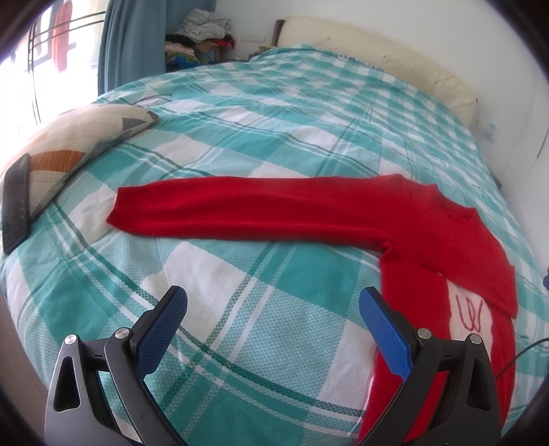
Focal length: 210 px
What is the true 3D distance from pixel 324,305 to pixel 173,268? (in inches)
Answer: 5.5in
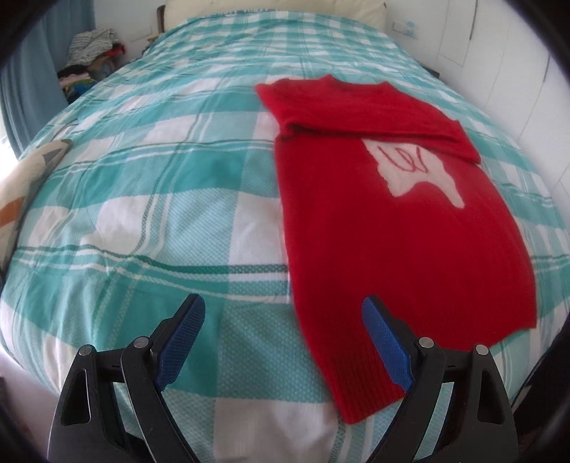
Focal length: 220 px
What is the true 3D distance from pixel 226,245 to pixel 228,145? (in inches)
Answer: 5.4in
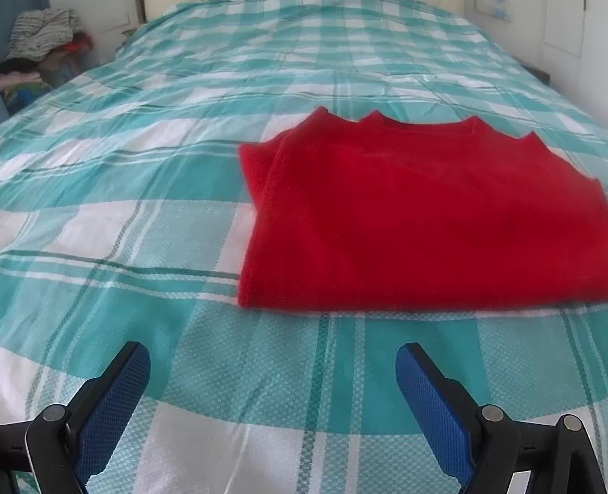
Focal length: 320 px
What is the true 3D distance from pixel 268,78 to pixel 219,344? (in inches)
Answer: 21.3in
